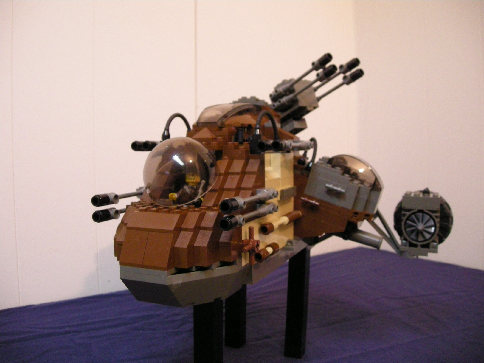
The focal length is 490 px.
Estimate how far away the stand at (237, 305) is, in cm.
43.1
